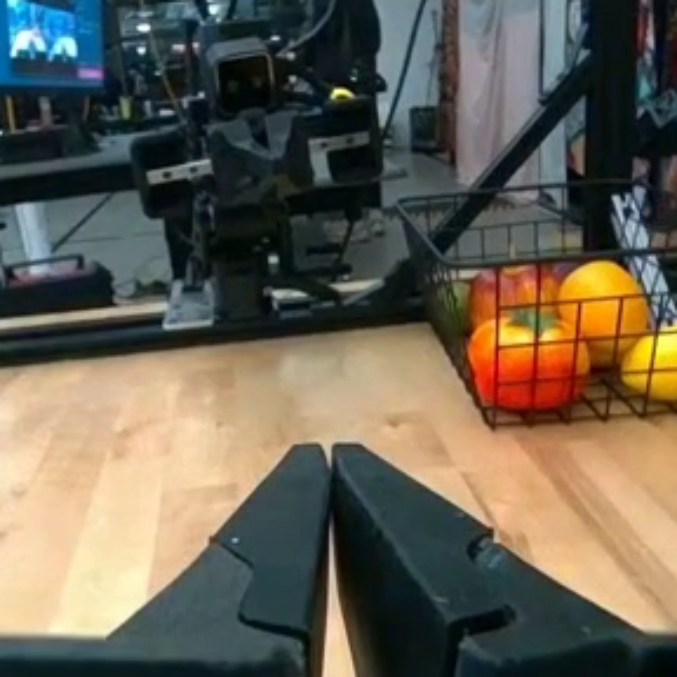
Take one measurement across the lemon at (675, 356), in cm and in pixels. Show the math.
Actual size ≈ 5.2 cm
Edges: (675, 325), (675, 400)
Size in the image = 400 - 325 = 75 px
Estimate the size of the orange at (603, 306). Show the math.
Actual size ≈ 6.8 cm
Edges: (576, 269), (631, 345)
Size in the image = sqrt((631 - 576)^2 + (345 - 269)^2) = 94 px
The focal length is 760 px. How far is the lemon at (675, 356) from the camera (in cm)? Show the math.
Depth = focal length * actual size / size in the image = 760 * 5.2 / 75 = 52.7 cm
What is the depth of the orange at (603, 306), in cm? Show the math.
Depth = focal length * actual size / size in the image = 760 * 6.8 / 94 = 55.0 cm
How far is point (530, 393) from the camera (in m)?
0.53
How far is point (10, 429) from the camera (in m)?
0.62
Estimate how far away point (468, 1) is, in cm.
505.4
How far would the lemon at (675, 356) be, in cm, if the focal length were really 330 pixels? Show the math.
Depth = focal length * actual size / size in the image = 330 * 5.2 / 75 = 22.9 cm
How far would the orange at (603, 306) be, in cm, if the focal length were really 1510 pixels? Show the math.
Depth = focal length * actual size / size in the image = 1510 * 6.8 / 94 = 109.2 cm
